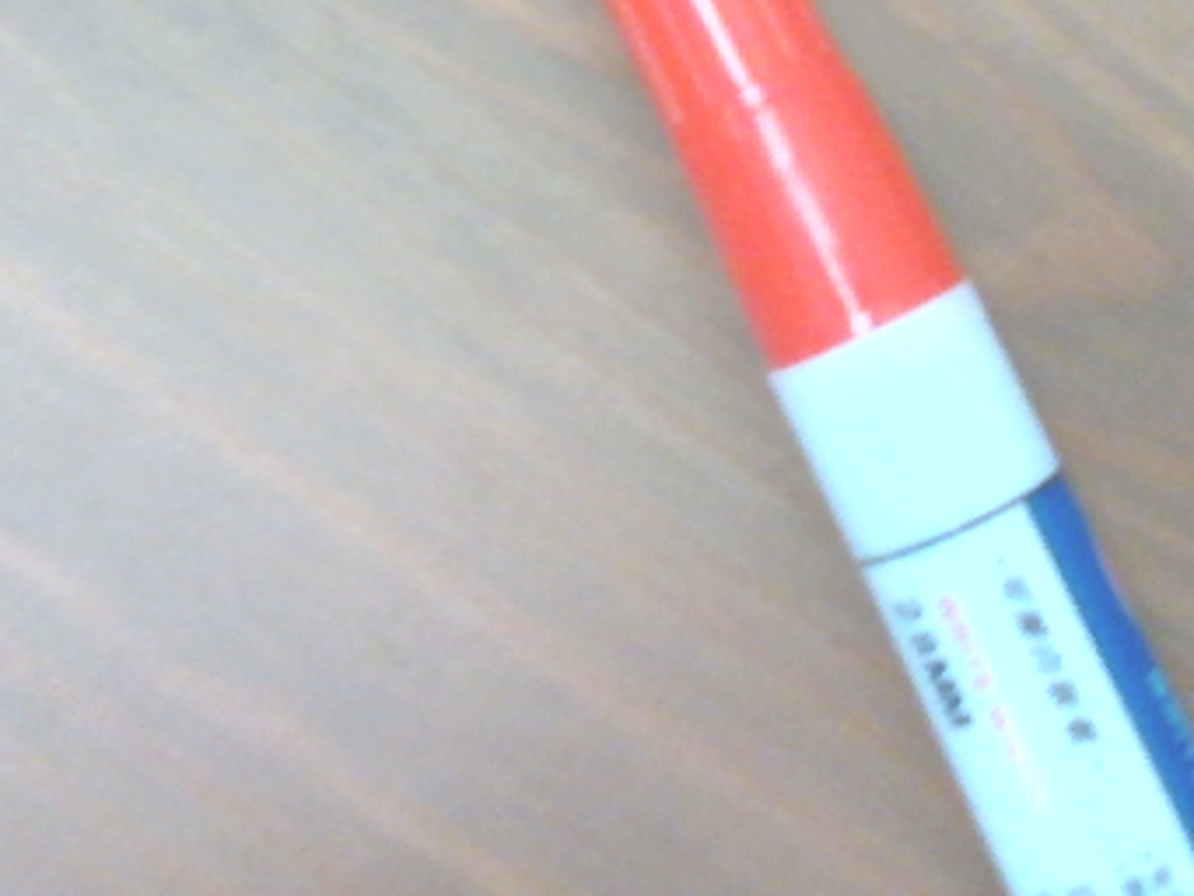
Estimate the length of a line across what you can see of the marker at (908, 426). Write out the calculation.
Actual span ≈ 1.5 cm
Edge pixels: (817, 471), (1012, 376)
Apparent span = √((1012 − 817)² + (471 − 376)²) = 217 px
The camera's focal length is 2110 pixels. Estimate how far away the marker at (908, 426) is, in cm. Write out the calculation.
Depth = focal length × actual span / apparent span = 2110 × 1.5 / 217 = 14.6 cm
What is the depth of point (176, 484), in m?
0.156
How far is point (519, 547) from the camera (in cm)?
15.7
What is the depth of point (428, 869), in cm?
15.3
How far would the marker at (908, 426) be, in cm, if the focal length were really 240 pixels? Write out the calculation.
Depth = focal length × actual span / apparent span = 240 × 1.5 / 217 = 1.7 cm
